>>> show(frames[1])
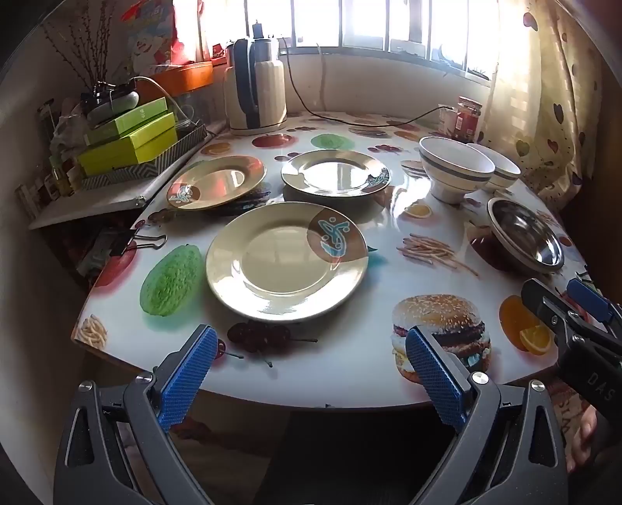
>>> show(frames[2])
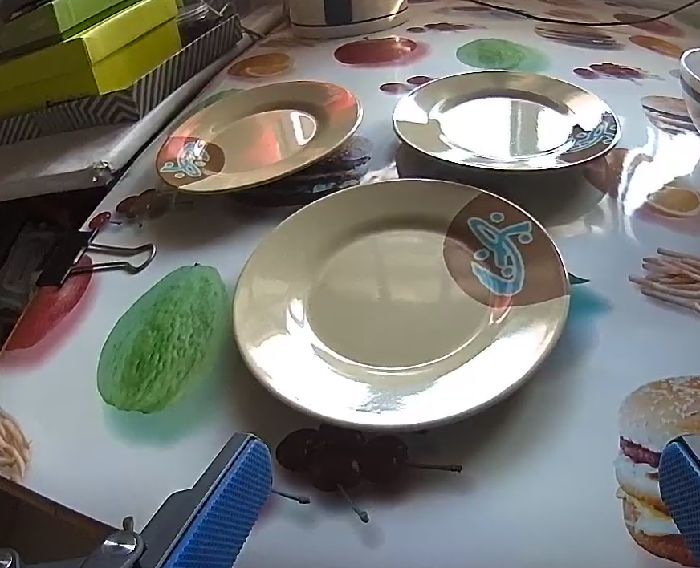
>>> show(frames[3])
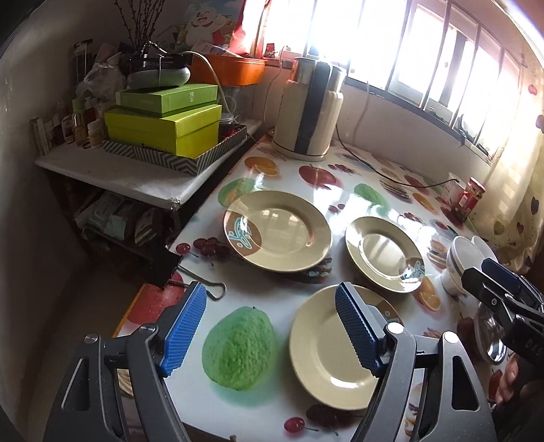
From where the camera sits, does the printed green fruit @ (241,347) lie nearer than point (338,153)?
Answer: yes
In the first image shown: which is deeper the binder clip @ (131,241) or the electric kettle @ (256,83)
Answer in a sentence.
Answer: Looking at the binder clip @ (131,241) and the electric kettle @ (256,83), the one further back is the electric kettle.
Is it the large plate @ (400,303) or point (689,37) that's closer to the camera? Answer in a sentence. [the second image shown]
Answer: Between the large plate @ (400,303) and point (689,37), the one that comes first in depth is the large plate @ (400,303).
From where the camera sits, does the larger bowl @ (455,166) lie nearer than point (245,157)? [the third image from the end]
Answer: yes
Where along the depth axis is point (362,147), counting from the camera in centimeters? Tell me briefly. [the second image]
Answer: Along the camera's viewing axis, point (362,147) is 32.1cm out.
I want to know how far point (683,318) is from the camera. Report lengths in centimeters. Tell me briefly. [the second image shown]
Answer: The estimated depth of point (683,318) from the camera is 18.5cm.
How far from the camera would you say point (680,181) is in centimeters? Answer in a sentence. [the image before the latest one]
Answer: Seen from the camera, point (680,181) lies at a depth of 25.4cm.
